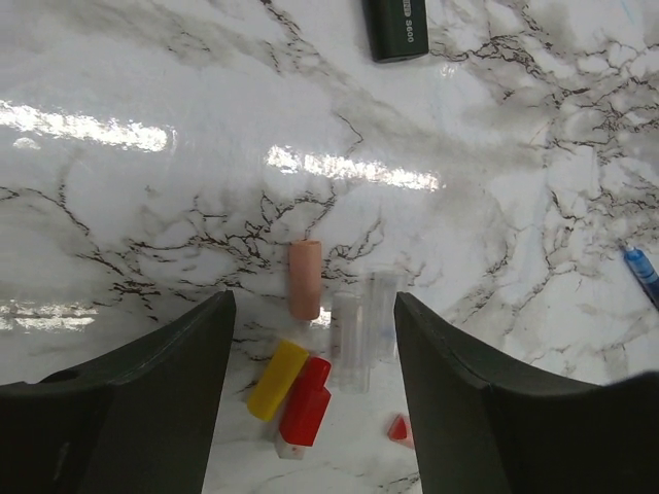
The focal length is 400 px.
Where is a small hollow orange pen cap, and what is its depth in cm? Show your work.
Location: (305, 252)
Endpoints: (305, 240), (305, 319)
Size in pixels = 319 - 240 = 79 px
Physical size: about 3.2 cm
Distance from the camera = focal length * physical size / size in pixels = 400 * 3.2 / 79 = 16.2 cm
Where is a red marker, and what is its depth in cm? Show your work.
Location: (310, 396)
Endpoints: (288, 457), (323, 359)
Size in pixels = sqrt((323 - 288)^2 + (457 - 359)^2) = 104 px
Physical size: about 4.2 cm
Distance from the camera = focal length * physical size / size in pixels = 400 * 4.2 / 104 = 16.2 cm
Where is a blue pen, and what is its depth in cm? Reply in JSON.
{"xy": [639, 265], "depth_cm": 24.4}
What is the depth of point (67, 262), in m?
0.131
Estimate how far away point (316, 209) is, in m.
0.163
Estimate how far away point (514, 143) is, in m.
0.200
